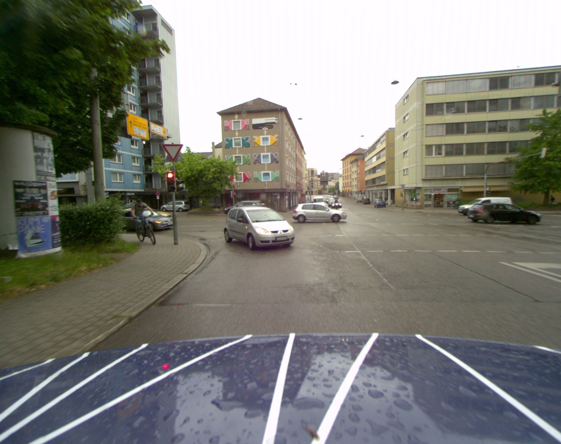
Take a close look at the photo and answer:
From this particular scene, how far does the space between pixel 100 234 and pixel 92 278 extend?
275cm

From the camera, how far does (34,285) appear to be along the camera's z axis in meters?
5.07

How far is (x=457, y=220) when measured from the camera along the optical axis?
763 inches

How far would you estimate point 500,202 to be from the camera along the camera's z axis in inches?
894

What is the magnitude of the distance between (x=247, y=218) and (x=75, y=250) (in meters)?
5.56

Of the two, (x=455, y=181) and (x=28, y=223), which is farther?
(x=455, y=181)

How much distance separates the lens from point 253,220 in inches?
450

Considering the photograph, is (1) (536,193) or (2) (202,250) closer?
(2) (202,250)

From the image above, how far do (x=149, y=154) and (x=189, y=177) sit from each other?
1659cm

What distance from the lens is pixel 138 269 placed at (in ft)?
22.5

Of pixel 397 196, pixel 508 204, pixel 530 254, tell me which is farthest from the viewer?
pixel 397 196

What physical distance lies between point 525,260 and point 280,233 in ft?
23.5

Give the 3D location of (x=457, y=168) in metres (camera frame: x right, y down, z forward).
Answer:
(25.88, -7.82, 34.24)

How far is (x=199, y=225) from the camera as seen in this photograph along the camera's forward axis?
1976cm

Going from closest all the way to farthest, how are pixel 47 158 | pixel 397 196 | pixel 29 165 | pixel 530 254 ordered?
pixel 29 165
pixel 47 158
pixel 530 254
pixel 397 196

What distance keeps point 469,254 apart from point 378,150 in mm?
58067

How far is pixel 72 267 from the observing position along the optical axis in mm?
6197

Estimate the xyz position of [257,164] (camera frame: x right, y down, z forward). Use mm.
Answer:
(-3481, -9122, 38875)

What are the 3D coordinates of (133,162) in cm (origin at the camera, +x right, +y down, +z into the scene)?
(-2310, -951, 3980)

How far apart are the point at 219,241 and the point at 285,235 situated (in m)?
4.51

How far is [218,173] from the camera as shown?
3156 centimetres

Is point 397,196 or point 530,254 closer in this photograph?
point 530,254

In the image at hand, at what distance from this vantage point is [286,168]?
125 ft
